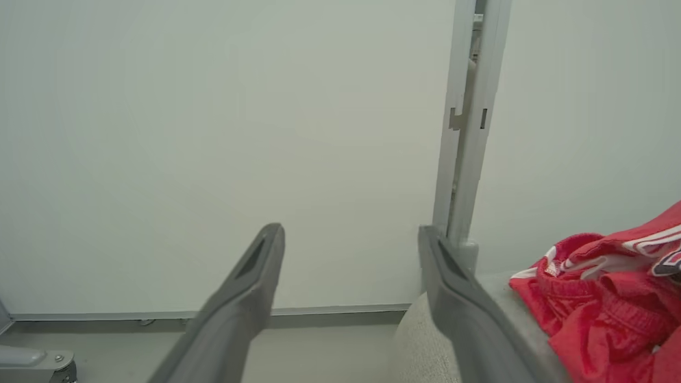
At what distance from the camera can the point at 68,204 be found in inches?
24.86

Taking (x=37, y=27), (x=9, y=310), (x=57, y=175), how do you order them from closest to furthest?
(x=37, y=27), (x=57, y=175), (x=9, y=310)

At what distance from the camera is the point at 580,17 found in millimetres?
537

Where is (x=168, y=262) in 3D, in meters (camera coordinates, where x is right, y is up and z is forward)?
(-0.358, -0.146, 0.680)

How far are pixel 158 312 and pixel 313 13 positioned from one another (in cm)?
68.4

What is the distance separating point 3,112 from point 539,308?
85.5 centimetres

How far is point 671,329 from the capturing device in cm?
22.0

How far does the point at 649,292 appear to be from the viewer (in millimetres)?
229

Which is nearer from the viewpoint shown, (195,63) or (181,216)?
(195,63)

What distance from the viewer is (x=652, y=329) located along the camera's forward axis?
0.733ft

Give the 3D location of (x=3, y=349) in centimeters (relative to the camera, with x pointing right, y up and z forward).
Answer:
(-68.1, -31.3, 60.5)

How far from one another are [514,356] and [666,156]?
0.81 m

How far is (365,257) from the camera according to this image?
688 millimetres

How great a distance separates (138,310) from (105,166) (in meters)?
0.34

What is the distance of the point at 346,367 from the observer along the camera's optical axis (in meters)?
0.67

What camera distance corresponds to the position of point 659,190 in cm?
63.7

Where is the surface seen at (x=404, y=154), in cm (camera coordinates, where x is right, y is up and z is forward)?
(11.6, 6.6, 61.5)

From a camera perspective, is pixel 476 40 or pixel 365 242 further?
pixel 365 242

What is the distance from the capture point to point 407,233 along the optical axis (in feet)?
2.20

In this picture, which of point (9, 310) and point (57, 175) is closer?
point (57, 175)

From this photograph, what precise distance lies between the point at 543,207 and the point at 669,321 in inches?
18.36

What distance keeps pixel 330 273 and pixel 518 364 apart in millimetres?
658

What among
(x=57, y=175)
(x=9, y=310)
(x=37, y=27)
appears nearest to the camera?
(x=37, y=27)
